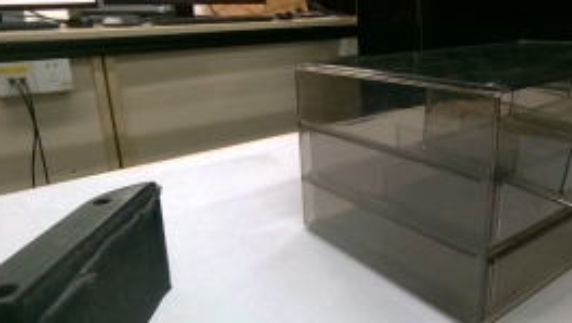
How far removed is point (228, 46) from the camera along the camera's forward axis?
1143mm

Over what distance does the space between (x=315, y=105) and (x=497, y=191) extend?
0.120 m

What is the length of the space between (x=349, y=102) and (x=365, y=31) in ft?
3.776

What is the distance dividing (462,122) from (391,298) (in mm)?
96

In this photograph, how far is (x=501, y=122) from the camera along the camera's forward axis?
173 millimetres

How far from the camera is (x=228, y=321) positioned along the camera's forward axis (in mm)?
223

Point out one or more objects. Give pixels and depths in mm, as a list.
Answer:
- box (492, 191): 180 mm

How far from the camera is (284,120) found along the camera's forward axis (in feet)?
4.142

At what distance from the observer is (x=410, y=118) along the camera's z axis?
21.3 cm

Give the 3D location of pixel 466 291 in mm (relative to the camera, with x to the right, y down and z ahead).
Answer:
(81, 58, 201)

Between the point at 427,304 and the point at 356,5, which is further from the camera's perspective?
the point at 356,5

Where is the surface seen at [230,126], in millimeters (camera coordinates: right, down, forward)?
(-132, -85, 1190)

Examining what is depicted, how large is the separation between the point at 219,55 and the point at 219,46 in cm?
2.0

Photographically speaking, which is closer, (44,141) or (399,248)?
(399,248)

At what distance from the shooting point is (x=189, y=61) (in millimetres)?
1105

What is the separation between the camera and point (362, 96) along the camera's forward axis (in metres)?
0.237

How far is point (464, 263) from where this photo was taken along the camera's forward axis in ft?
0.653

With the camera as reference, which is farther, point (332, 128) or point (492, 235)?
point (332, 128)
